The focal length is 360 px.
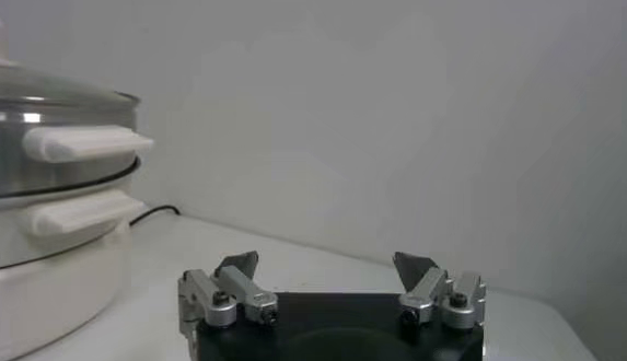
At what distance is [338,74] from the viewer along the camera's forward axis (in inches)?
21.68

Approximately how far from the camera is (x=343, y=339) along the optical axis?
0.14 meters

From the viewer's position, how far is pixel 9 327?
0.933 ft

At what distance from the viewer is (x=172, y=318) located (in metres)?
0.38

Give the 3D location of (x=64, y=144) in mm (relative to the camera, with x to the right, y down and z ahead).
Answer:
(-176, -25, 253)

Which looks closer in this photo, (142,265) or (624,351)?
(142,265)

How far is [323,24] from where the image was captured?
54.2 centimetres

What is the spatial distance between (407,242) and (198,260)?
320 mm

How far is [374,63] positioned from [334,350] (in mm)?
472

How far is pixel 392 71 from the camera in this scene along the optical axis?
1.734ft

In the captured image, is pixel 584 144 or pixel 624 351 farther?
pixel 624 351

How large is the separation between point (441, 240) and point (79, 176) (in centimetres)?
48.3

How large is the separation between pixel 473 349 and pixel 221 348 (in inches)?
3.77

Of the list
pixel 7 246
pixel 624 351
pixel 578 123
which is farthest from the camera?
pixel 624 351

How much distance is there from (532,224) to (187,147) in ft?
1.87

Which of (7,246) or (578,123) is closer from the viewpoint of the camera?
(7,246)

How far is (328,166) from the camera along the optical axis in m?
0.58

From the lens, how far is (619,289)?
20.12 inches

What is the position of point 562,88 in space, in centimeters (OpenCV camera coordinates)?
(33.0, -12.2, 47.7)

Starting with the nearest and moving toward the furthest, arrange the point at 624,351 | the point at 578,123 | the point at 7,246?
the point at 7,246 → the point at 578,123 → the point at 624,351

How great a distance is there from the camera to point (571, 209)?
50.5 cm

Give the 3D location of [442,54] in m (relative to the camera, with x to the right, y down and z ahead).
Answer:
(0.181, -0.177, 0.506)

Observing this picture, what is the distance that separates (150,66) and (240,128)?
21.3 cm
